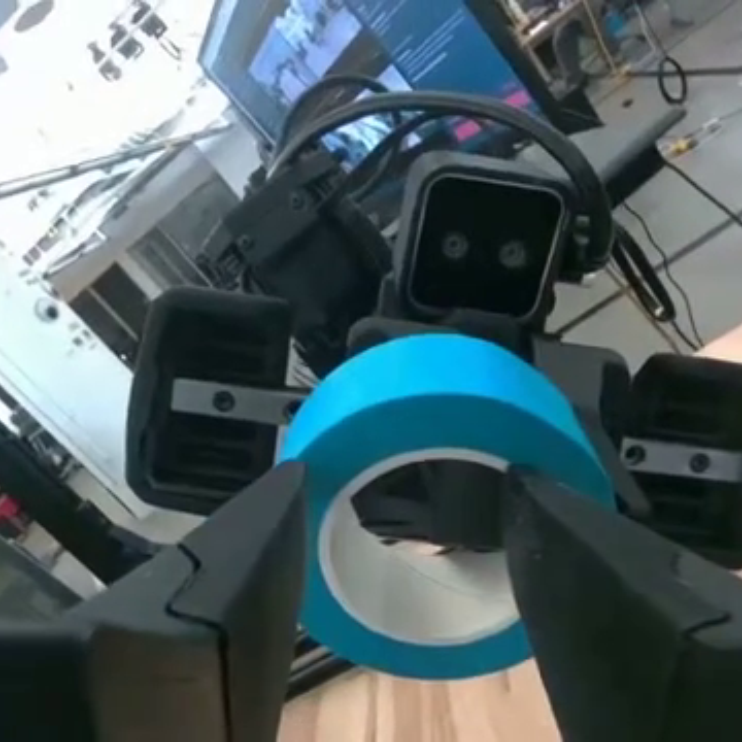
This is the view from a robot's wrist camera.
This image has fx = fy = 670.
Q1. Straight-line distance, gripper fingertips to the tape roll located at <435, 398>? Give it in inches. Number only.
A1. 0.7

